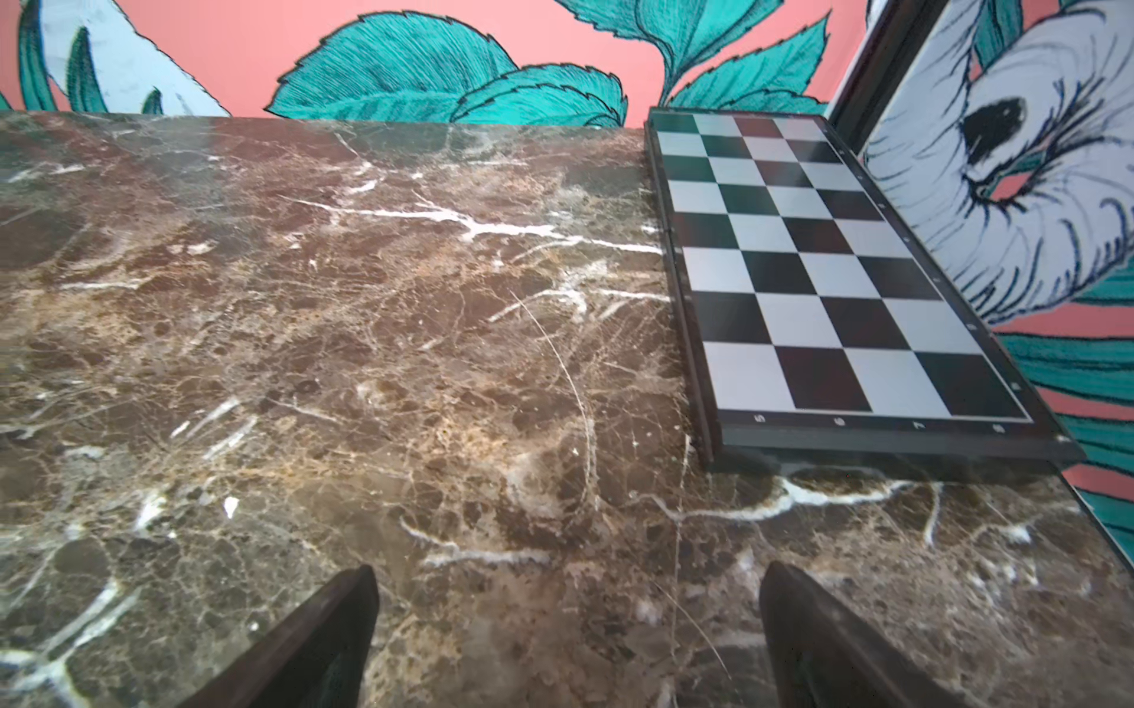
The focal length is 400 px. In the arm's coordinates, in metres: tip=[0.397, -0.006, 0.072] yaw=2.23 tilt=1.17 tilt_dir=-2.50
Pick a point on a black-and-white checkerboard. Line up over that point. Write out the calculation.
Black-and-white checkerboard: pixel (844, 343)
Going straight down, the gripper lands at: (554, 635)
Gap right in the image ≈ 0.130 m
Gap up in the image ≈ 0.102 m
Image right, in the arm's axes = (cos(yaw), sin(yaw)) = (cos(2.23), sin(2.23)) = (-0.612, 0.790)
Image up, in the arm's axes = (-sin(yaw), cos(yaw)) = (-0.790, -0.612)
Move = gap right · image right + gap up · image up = 0.130 · (-0.612, 0.790) + 0.102 · (-0.790, -0.612) = (-0.160, 0.040) m
Target = tip + move = (0.397, -0.006) + (-0.160, 0.040) = (0.237, 0.034) m
Distance to move = √((-0.160)² + 0.040²) = 0.165 m
Lined up to begin with (within 0.02 m)? 0.165 ≥ 0.02, so no
